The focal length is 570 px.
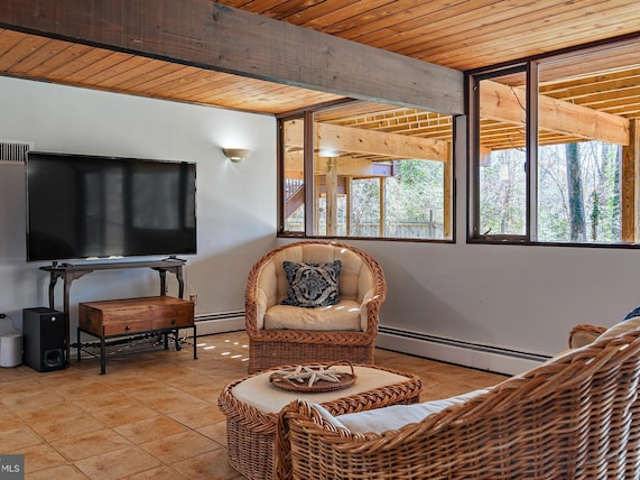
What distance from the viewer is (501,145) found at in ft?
13.9

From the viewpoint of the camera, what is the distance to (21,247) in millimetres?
4411

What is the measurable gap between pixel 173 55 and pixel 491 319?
9.48 ft

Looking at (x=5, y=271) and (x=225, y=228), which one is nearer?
(x=5, y=271)

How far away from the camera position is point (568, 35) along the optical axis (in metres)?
3.50

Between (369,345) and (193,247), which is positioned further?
(193,247)

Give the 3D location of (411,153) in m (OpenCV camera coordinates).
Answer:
(0.77, -0.73, 4.81)

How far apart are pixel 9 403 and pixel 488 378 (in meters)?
3.12

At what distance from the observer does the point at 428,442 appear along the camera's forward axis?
111 cm

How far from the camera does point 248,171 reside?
5.87 metres

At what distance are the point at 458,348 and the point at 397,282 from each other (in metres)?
0.78

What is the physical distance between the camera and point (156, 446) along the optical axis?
9.13 ft

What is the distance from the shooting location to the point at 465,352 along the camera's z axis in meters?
4.36

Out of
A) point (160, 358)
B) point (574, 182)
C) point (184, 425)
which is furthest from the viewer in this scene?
point (160, 358)

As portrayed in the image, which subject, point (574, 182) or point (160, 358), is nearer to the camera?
point (574, 182)

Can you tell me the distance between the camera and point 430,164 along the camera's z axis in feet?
15.4

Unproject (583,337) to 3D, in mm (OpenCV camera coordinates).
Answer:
(1036, 381, 2265)

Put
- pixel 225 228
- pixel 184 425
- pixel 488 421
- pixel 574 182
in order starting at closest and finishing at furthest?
pixel 488 421 < pixel 184 425 < pixel 574 182 < pixel 225 228

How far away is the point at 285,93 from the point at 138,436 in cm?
321

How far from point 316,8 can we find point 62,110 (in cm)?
267

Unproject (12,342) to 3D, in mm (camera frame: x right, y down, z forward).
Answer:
(-2322, 775, 4236)

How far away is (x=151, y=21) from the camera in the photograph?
2605mm

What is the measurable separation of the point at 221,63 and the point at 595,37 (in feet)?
7.69
